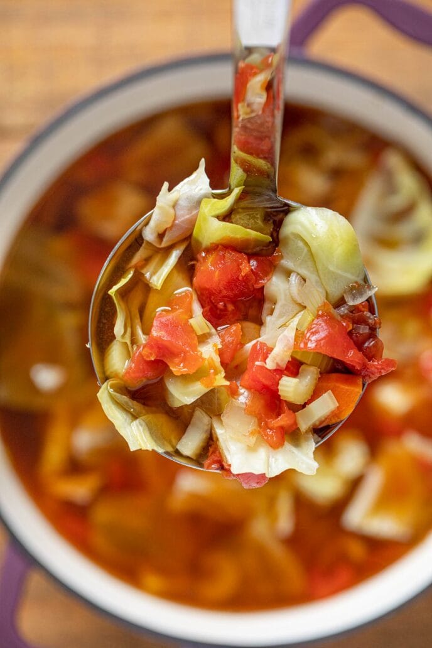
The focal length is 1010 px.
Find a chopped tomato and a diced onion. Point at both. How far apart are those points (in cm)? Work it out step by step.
Chopped tomato: at (174, 338), depth ≈ 31.3 cm
Diced onion: at (284, 345), depth ≈ 31.2 cm
Offset across the image ≈ 3.4 cm
Depth offset = 31.3 - 31.2 = 0.1 cm
Total distance = √(offset across the image² + depth offset²) = √(3.4² + 0.1²) = 3.4 cm
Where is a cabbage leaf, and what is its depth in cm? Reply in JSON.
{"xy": [322, 249], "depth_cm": 31.9}
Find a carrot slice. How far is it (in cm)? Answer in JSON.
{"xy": [341, 393], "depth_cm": 31.9}
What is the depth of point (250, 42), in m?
0.313
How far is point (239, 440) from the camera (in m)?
0.317
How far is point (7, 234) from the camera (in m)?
0.420
